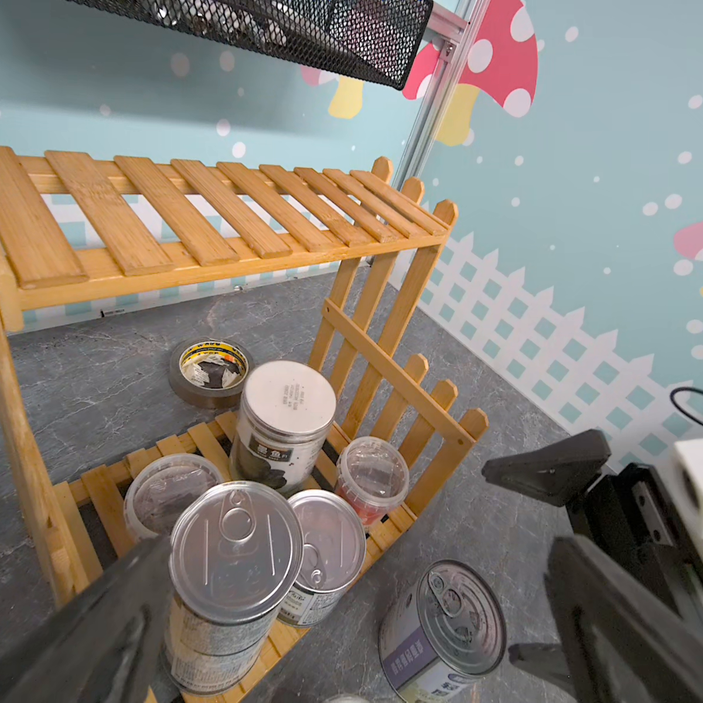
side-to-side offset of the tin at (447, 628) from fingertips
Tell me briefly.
Estimate: 6.8 centimetres to the right.
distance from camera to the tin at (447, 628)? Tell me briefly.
Estimated at 28.8 centimetres.
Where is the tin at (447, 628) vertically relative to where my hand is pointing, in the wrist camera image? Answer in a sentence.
That's 21.9 centimetres down, gripper frame.
